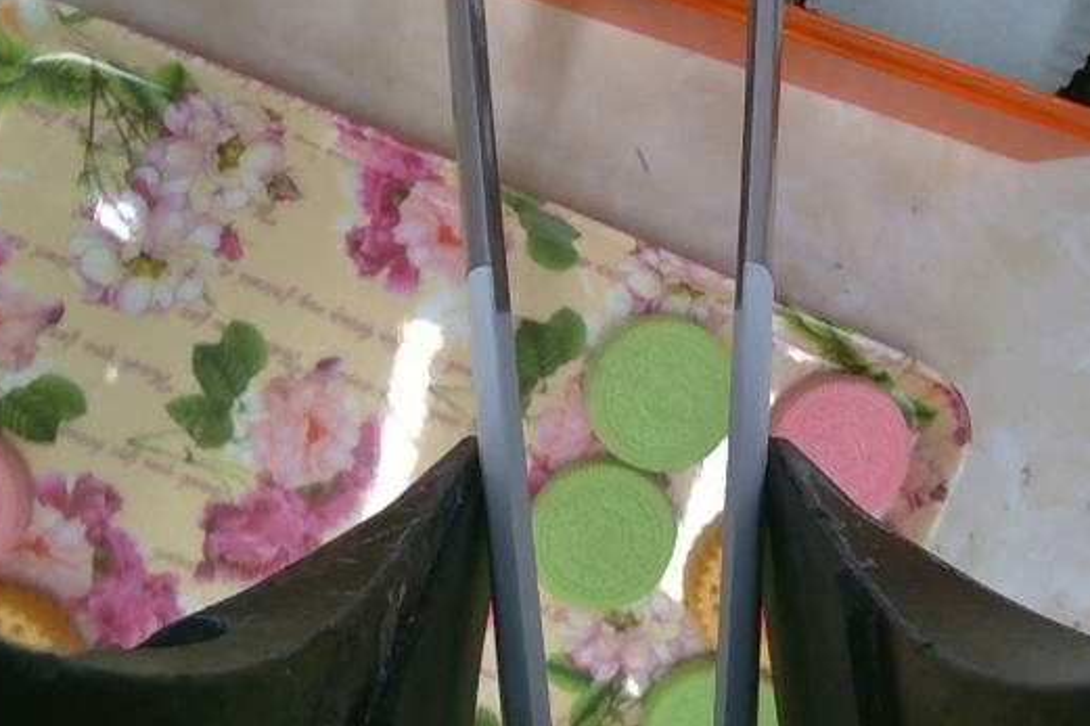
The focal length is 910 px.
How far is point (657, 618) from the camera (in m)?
0.274
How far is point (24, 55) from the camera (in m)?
0.236
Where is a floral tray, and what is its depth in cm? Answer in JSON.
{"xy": [157, 285], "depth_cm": 24.6}
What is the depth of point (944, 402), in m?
0.268
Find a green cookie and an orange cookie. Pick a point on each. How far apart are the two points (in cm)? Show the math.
Green cookie: pixel (657, 373), depth ≈ 26.0 cm
Orange cookie: pixel (5, 609), depth ≈ 24.1 cm
Gap in the image plane ≈ 18.7 cm
Depth gap = 26.0 - 24.1 = 1.9 cm
Total distance = √(gap in the image plane² + depth gap²) = √(18.7² + 1.9²) = 18.8 cm
